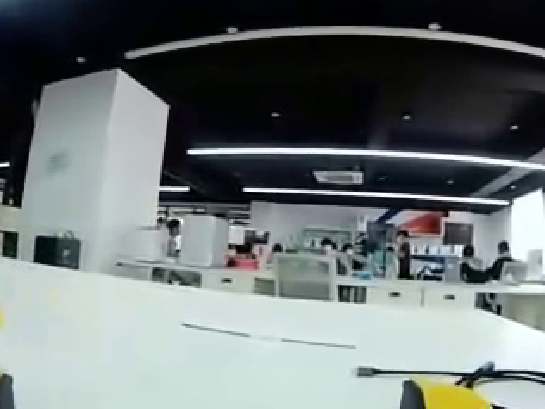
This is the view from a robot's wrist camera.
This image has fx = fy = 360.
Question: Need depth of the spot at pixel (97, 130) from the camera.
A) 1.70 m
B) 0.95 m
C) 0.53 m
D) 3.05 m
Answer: D)

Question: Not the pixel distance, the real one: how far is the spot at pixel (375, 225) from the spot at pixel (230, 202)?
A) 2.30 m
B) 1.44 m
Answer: A)

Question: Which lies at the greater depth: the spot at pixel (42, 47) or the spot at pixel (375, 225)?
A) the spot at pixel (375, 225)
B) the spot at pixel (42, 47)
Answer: A)

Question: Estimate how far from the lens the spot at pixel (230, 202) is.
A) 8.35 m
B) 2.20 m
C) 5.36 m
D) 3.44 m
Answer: C)

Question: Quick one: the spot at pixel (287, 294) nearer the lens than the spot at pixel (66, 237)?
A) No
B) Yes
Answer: B)

